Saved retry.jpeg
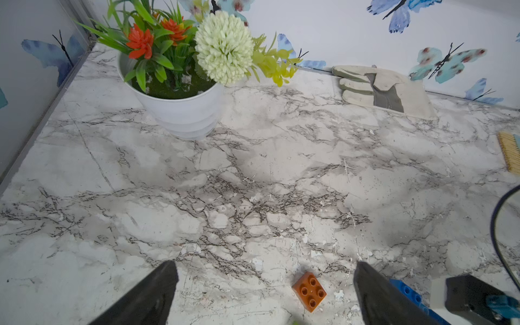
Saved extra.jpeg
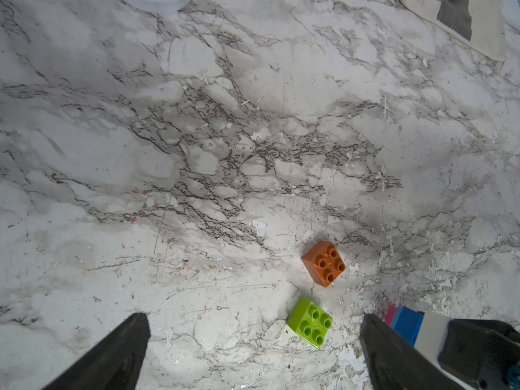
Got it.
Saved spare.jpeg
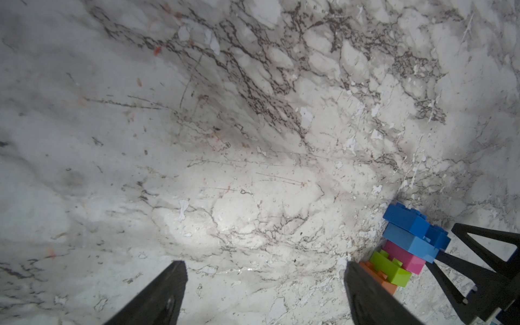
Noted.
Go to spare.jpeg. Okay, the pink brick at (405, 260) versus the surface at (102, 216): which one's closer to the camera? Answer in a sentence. The surface at (102, 216) is nearer.
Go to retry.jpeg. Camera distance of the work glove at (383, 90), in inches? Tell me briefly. Roughly 17.2 inches from the viewpoint.
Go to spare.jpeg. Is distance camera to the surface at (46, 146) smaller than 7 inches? yes
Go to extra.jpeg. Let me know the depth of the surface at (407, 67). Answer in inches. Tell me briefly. Depth: 12.5 inches.
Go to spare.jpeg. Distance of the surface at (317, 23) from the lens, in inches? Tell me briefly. 5.7 inches.
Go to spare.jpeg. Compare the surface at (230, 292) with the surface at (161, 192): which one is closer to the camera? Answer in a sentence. That would be the surface at (161, 192).
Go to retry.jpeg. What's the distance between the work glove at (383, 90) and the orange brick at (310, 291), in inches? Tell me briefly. Estimated: 17.4 inches.
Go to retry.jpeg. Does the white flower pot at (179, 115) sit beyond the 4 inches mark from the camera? yes
